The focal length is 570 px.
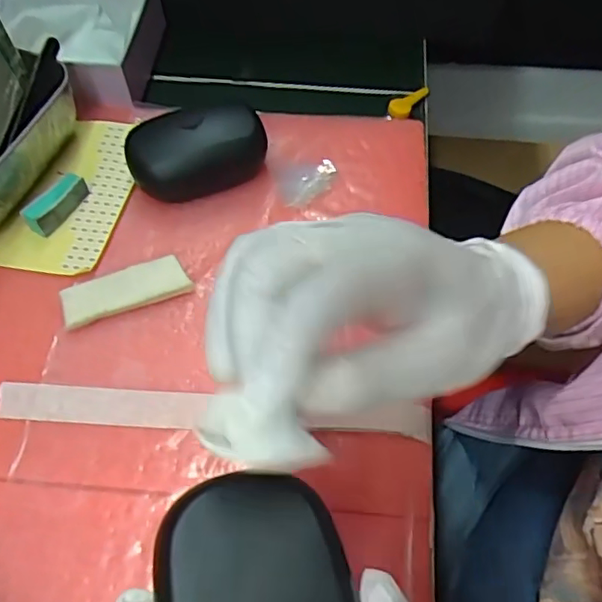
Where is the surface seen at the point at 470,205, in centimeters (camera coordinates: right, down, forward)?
(14.7, -8.3, 49.5)

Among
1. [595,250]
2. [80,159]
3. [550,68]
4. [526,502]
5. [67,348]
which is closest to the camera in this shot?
[595,250]

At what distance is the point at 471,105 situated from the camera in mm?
893

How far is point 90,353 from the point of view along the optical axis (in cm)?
30.5

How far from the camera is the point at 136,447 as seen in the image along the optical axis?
0.919 ft

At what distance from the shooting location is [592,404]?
23.5cm

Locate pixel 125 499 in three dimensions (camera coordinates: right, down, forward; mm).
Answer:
(-83, 94, 267)

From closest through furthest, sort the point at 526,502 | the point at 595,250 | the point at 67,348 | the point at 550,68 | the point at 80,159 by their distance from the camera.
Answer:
the point at 595,250, the point at 67,348, the point at 526,502, the point at 80,159, the point at 550,68

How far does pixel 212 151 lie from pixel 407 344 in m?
0.203

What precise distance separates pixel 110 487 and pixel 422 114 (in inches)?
12.63

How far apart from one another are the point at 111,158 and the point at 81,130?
37 millimetres

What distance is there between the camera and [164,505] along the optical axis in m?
0.265

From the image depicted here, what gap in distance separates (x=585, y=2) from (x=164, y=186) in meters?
0.469

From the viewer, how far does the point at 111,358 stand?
30.4 cm

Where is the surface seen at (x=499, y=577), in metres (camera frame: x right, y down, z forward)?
(0.113, 0.157, 0.322)

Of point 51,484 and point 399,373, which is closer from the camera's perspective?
point 399,373

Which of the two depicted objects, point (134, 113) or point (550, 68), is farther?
point (550, 68)

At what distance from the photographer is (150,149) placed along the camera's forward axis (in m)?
0.338

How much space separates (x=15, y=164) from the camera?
0.327m

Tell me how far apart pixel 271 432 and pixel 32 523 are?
16.3 cm

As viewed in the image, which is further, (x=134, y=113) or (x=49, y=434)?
(x=134, y=113)

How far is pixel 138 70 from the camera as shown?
43.5cm

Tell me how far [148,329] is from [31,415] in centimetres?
7.2
